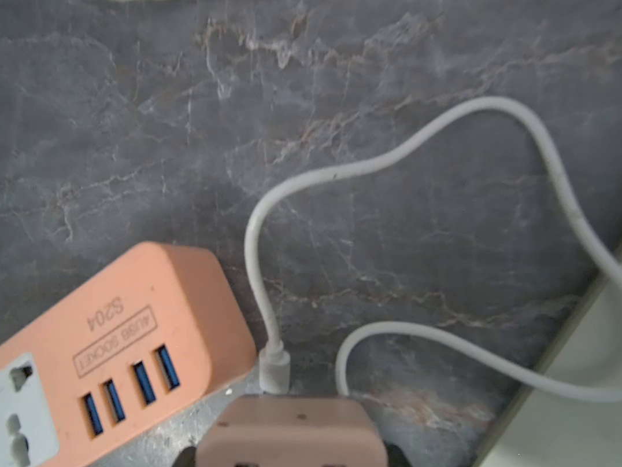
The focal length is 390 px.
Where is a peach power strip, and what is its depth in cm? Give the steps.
Location: (144, 340)
Endpoints: (10, 338), (84, 466)
Size in pixels = sqrt((84 - 10)^2 + (466 - 338)^2) = 148 px
Actual size: about 4.9 cm
Depth = focal length * actual size / size in pixels = 390 * 4.9 / 148 = 12.9 cm
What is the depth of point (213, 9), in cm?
14.7
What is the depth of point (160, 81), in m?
0.154
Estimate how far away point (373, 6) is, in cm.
13.3
